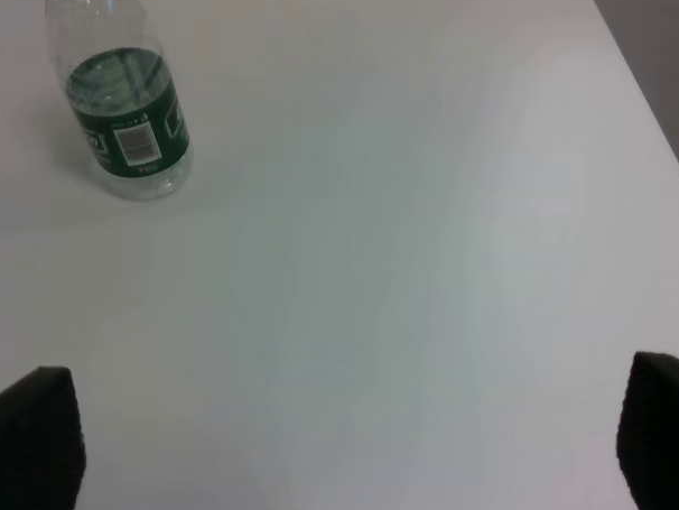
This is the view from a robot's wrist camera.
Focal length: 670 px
Question: What is the depth value of the spot at (347, 247) (centimetres)? Tell me briefly.
Answer: About 41.5 centimetres from the camera.

Question: Is the spot at (504, 141) at less than 20 centimetres from the camera?
Answer: Nope

Question: Please give distance of the spot at (163, 472) from the spot at (392, 126). I need it in centimetres. Tell me briefly.
Answer: approx 27.4 centimetres

Question: Distance of the spot at (6, 263) from the lens (centimetres)? Tell me briefly.
Answer: Maybe 41.0 centimetres.

Question: If you measured from the camera, would the spot at (426, 9) or the spot at (392, 126) be closer? Tell me briefly.
Answer: Looks like the spot at (392, 126).

